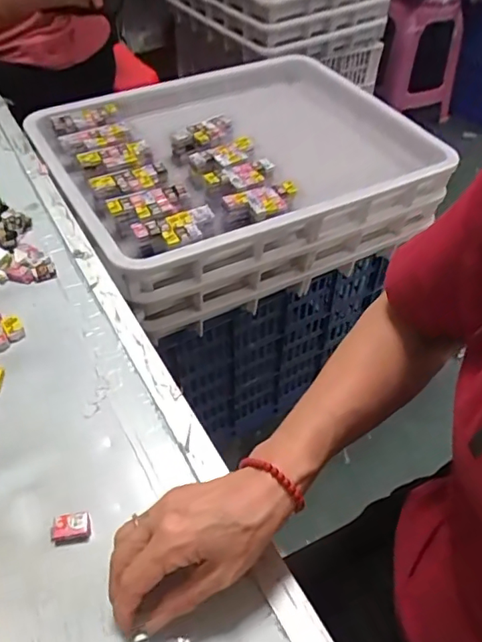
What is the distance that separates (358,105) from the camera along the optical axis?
99.4 centimetres

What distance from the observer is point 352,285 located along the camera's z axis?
109.1cm

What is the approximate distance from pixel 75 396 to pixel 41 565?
0.144m

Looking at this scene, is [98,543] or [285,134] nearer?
[98,543]

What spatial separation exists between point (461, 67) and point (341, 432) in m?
2.423

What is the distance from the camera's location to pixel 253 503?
32.0 cm

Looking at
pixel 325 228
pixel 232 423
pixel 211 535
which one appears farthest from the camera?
pixel 232 423

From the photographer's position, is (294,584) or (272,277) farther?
(272,277)

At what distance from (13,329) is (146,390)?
15.8cm

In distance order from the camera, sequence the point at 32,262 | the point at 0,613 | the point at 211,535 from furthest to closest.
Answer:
1. the point at 32,262
2. the point at 0,613
3. the point at 211,535

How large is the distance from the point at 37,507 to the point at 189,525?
154 millimetres

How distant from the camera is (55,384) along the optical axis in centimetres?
46.8

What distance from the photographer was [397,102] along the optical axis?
2267 millimetres

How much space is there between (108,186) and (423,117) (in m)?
1.986

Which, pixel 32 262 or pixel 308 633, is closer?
pixel 308 633

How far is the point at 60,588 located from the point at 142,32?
2570mm

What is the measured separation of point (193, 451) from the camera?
420 mm

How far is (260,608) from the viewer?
344 mm

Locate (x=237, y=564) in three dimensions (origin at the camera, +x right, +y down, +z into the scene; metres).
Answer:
(-0.002, 0.150, 0.312)

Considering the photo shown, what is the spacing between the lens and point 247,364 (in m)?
1.042

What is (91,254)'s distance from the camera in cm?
60.1

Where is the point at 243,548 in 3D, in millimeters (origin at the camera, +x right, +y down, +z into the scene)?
(1, 140, 312)

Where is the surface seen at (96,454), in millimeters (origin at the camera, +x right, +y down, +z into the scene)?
(-122, 112, 426)
